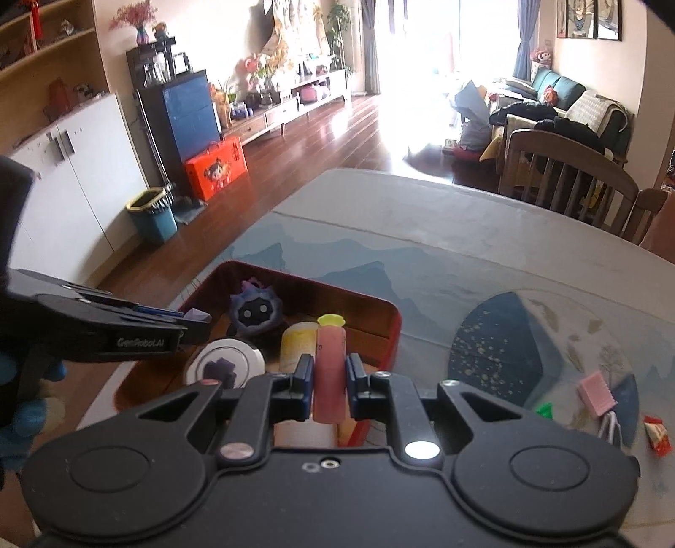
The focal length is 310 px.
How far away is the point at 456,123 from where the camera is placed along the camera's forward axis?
2.435 metres

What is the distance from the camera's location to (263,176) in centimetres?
223.3

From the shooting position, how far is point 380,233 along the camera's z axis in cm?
41.3

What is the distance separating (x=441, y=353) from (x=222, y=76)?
116.20 inches

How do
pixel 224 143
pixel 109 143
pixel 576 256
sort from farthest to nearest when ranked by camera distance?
pixel 224 143 → pixel 109 143 → pixel 576 256

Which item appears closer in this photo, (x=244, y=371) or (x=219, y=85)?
(x=244, y=371)

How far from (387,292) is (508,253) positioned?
0.607 feet

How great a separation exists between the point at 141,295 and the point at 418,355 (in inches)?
61.76

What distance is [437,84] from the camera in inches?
98.48

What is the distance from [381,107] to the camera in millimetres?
3549

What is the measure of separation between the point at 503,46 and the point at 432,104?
1.908m

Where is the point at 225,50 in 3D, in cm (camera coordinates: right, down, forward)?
(-95.1, -213.4, 209.6)

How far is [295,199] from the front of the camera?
1.627 ft

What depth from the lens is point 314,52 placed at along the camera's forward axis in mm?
3048

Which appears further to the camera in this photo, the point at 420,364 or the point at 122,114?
the point at 122,114

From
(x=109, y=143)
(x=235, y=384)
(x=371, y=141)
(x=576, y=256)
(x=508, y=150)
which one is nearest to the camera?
(x=235, y=384)

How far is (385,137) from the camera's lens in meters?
2.733

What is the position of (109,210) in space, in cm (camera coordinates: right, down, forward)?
(-129.9, -46.1, 146.4)

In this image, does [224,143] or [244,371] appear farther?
[224,143]

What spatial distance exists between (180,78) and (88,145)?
2.500ft

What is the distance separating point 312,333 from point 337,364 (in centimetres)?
11.1

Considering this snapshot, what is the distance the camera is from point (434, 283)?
34.4cm

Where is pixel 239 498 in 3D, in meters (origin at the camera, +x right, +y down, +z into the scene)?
(-0.016, 0.036, 0.044)
